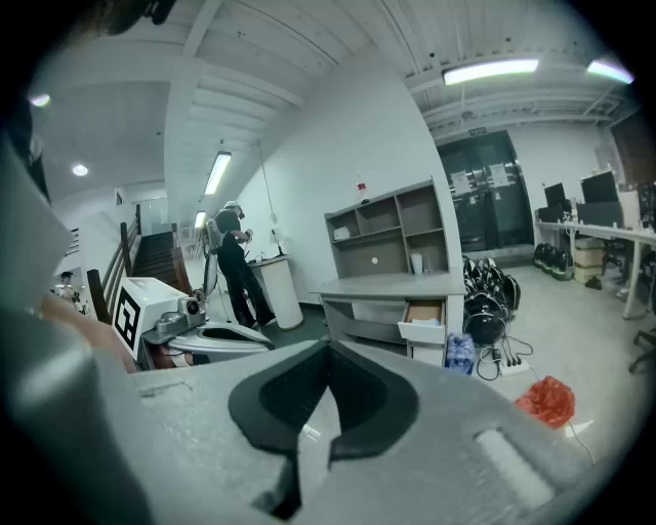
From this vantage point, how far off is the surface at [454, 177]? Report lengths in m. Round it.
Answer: 2.5
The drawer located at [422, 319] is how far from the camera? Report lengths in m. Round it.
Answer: 0.7
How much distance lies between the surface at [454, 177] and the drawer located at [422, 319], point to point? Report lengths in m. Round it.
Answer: 3.6
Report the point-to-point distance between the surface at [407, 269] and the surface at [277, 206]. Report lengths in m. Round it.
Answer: 1.7
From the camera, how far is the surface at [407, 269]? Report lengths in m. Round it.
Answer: 1.1
